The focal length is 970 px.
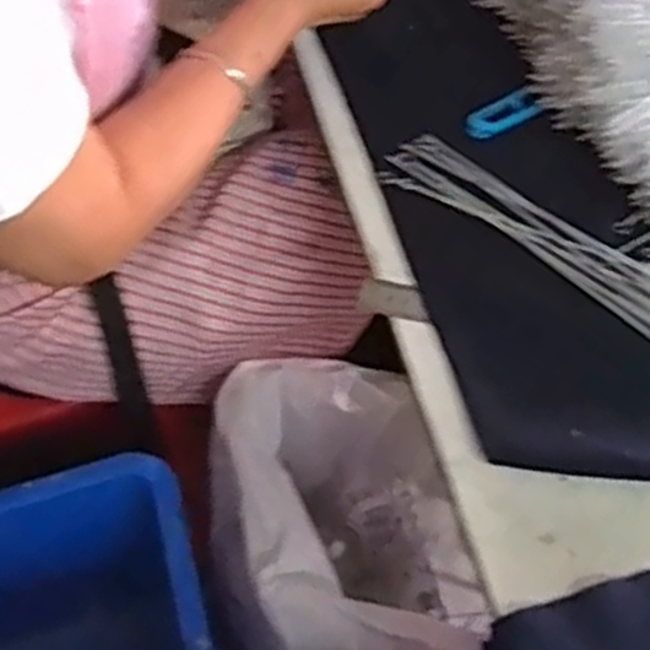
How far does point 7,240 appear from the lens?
21.65 inches

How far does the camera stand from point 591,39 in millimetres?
652

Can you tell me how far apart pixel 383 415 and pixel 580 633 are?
1.326 feet

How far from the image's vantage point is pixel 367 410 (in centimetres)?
87.4

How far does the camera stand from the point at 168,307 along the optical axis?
753 mm

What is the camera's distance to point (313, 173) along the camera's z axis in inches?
30.42

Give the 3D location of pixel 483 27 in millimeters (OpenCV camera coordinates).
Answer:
(129, -242, 765)

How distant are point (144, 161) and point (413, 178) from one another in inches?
7.39

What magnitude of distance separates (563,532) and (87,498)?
1.363 feet

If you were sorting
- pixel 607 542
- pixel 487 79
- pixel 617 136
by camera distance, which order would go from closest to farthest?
pixel 607 542 < pixel 617 136 < pixel 487 79

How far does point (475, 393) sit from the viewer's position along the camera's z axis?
1.891 feet

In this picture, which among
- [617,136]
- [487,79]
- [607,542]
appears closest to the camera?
[607,542]

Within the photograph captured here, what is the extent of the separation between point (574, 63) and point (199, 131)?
0.271 metres

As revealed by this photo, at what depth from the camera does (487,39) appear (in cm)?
76.1

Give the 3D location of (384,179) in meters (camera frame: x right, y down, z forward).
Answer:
(0.042, -0.103, 0.678)

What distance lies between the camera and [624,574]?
525 millimetres

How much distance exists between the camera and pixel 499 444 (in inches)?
21.99

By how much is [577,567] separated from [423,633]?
6.23 inches

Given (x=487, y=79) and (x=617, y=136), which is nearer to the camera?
(x=617, y=136)

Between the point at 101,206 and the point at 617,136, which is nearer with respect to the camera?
the point at 101,206

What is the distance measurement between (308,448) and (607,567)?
0.401m

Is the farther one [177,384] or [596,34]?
[177,384]

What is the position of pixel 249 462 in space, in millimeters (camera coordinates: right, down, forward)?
(-54, 98, 734)
